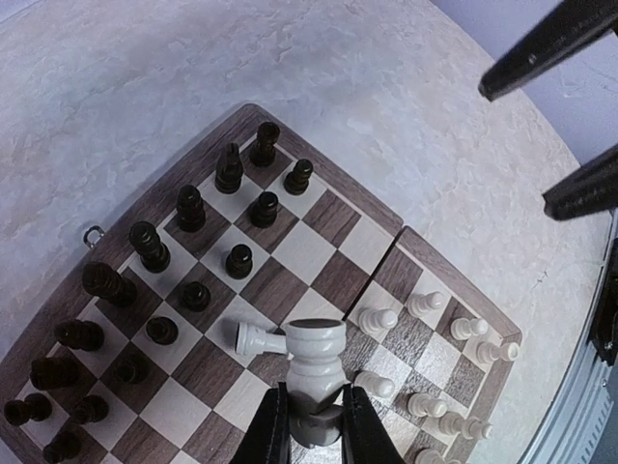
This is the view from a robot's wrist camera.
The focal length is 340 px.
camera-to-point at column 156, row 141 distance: 233 millimetres.
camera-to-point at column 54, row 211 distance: 195 millimetres.
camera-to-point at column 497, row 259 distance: 286 millimetres.
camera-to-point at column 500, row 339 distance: 230 millimetres.
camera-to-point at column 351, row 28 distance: 339 millimetres.
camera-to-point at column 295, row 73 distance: 291 millimetres.
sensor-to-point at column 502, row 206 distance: 311 millimetres.
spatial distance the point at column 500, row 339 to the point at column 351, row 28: 349 millimetres.
